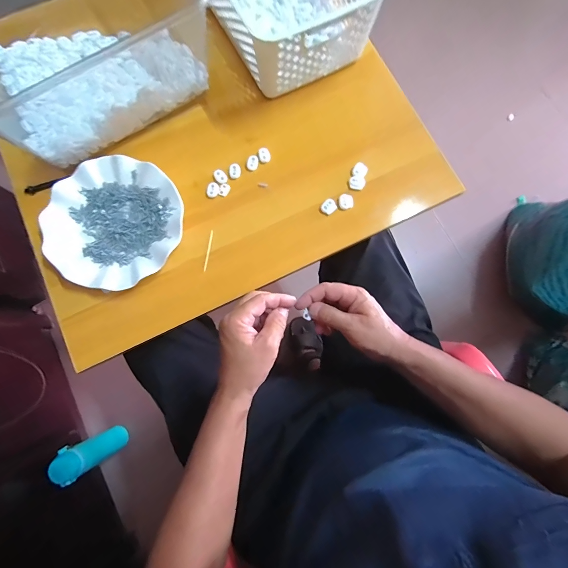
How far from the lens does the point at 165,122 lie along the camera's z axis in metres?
0.475

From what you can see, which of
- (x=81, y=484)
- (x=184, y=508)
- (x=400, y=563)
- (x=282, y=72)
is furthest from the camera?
(x=81, y=484)

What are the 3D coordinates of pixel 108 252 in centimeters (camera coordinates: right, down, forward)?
(-23.9, -4.3, 42.3)

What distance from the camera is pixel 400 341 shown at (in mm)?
364

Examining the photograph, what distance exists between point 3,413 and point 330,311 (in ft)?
2.359

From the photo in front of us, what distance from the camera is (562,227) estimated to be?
71.9 cm

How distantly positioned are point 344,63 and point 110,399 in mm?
960

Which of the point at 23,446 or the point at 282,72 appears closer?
the point at 282,72

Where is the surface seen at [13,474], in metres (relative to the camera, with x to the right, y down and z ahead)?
(-0.543, 0.383, 0.625)

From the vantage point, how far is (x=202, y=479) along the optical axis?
12.55 inches

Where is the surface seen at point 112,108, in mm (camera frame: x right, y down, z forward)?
(-224, -229, 407)

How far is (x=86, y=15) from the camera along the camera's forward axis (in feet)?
1.656

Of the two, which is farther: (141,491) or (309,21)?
(141,491)

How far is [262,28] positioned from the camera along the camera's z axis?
1.533 feet

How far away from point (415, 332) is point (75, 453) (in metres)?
0.714

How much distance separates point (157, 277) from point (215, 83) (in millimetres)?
316

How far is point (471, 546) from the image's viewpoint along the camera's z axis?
0.702 feet

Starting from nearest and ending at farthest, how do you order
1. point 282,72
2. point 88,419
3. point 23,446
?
point 282,72
point 23,446
point 88,419

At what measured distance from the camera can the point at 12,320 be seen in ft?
2.323

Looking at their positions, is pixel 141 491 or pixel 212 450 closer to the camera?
pixel 212 450

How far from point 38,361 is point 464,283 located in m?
1.150

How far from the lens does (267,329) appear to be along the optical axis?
0.350m

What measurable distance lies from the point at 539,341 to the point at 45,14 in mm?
1275
